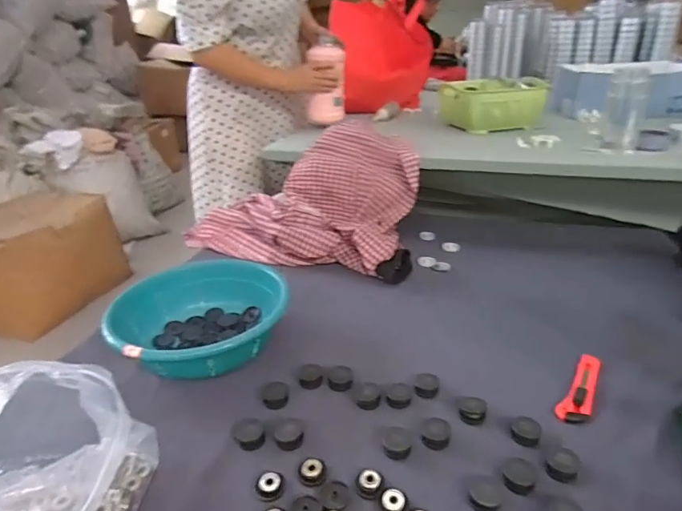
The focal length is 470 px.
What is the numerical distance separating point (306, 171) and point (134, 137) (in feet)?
6.534

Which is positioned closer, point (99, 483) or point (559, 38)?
point (99, 483)

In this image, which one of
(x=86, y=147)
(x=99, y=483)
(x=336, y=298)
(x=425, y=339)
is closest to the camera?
(x=99, y=483)

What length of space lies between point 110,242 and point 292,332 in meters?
1.451

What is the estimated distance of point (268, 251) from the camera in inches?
39.72

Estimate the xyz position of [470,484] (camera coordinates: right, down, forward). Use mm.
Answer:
(141, 249, 511)

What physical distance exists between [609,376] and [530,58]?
77.18 inches

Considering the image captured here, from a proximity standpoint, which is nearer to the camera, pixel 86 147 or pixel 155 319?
pixel 155 319

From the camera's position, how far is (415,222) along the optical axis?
3.647ft

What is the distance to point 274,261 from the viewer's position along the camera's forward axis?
3.245 feet

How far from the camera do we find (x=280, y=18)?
122.2 cm

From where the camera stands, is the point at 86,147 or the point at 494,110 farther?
the point at 86,147

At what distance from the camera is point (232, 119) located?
50.56 inches

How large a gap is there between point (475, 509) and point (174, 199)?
248.2 cm

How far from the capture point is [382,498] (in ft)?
1.593

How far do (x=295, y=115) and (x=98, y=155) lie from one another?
1324 millimetres

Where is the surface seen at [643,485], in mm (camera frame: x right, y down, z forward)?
(312, 238, 482)

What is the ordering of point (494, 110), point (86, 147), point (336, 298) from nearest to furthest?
1. point (336, 298)
2. point (494, 110)
3. point (86, 147)

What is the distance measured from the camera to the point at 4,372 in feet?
1.533

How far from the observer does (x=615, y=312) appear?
75.9cm

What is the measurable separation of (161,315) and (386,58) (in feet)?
3.755

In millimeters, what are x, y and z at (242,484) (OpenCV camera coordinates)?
(-107, 250, 515)

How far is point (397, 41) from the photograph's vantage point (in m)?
1.508
